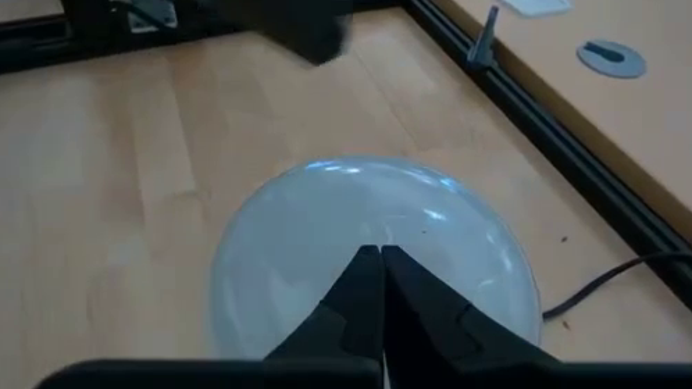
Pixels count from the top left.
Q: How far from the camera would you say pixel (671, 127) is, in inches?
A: That's 17 inches.
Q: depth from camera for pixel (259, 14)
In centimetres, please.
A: It's about 9 centimetres away.
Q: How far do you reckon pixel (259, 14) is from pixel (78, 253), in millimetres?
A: About 292 millimetres, straight-line.
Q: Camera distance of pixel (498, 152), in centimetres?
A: It's 40 centimetres away.
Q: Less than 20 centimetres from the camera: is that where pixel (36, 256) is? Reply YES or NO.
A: NO
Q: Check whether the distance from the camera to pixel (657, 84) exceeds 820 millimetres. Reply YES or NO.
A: NO
